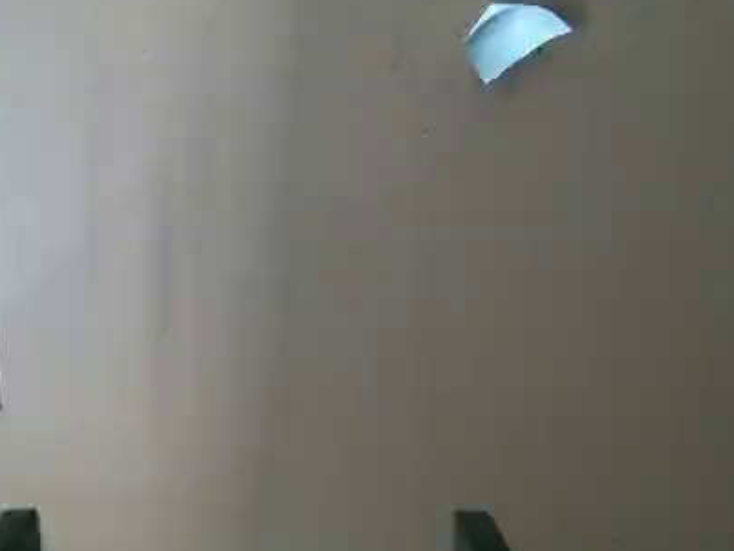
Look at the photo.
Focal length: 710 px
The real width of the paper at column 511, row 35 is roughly 6.3 cm.
